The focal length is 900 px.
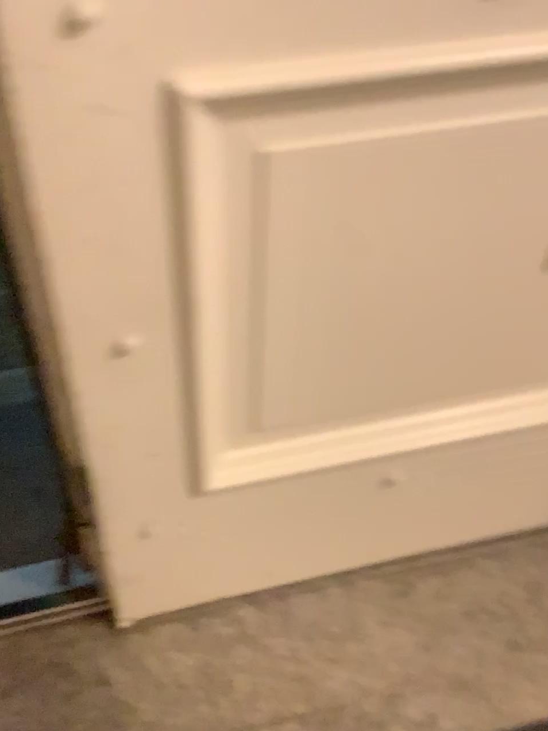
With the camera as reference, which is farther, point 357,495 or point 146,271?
point 357,495

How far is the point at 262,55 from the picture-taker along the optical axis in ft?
2.51

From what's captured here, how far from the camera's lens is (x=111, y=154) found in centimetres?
80

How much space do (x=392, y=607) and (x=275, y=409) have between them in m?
0.48

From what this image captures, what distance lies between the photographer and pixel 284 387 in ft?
3.64

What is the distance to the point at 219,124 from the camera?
0.82 meters

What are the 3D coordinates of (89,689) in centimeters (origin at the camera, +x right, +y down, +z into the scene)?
(-27, 48, 132)

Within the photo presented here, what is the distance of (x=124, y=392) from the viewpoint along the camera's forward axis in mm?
1018

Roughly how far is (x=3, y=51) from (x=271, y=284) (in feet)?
1.22

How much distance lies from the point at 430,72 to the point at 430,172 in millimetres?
112

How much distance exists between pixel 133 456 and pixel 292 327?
0.85ft

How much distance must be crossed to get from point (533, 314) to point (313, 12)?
540 mm

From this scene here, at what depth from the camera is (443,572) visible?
4.84 ft

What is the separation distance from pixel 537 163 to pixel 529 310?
0.76 ft

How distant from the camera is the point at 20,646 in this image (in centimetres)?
136

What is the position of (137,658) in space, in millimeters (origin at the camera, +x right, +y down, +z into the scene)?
(-206, 444, 1356)

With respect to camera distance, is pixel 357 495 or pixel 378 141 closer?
pixel 378 141

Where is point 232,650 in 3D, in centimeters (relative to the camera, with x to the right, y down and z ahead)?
(-6, 44, 137)

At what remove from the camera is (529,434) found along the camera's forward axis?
132 cm

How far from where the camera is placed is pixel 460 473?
4.47ft
